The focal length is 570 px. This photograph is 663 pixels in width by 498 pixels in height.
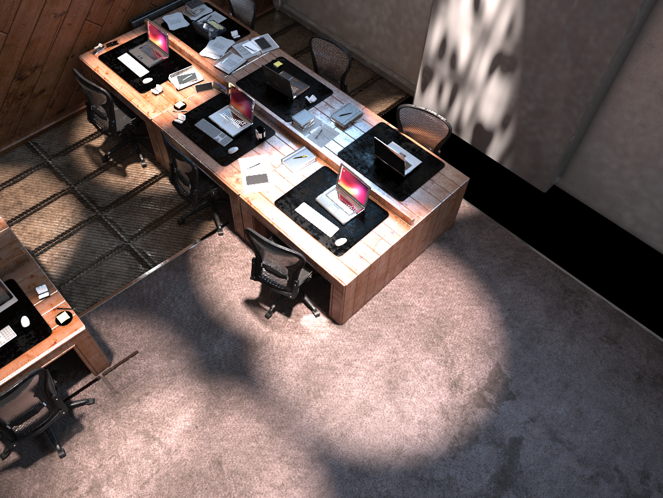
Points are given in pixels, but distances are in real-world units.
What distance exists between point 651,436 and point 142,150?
19.2ft

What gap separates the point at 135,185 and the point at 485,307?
392 cm

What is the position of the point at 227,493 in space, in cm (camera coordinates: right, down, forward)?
(-82, 192, 453)

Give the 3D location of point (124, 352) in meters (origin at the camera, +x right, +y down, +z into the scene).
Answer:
(-1.86, 0.93, 5.17)

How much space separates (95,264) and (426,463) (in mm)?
3643

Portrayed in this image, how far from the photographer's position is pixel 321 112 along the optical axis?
5.98 m

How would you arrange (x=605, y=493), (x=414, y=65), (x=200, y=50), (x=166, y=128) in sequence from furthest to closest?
(x=414, y=65) > (x=200, y=50) > (x=166, y=128) > (x=605, y=493)

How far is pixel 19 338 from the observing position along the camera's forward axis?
174 inches

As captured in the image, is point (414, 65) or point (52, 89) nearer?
point (52, 89)

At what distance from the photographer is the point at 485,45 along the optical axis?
5.69m

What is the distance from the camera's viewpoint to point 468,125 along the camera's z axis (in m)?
6.49

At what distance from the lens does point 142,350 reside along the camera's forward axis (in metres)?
5.18

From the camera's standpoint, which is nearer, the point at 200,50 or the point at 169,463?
the point at 169,463

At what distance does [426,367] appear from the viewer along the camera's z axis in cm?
518

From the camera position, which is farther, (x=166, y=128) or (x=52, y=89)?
(x=52, y=89)

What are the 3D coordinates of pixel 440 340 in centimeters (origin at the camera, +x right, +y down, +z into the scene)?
(102, 85, 535)

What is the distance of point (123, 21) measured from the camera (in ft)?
21.8

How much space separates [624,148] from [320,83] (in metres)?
3.15

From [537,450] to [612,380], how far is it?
1.03 meters

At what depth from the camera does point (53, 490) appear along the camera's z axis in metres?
4.49

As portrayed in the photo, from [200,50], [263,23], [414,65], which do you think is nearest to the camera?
[200,50]

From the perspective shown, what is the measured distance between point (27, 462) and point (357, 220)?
337 centimetres

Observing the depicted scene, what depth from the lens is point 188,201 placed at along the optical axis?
565cm
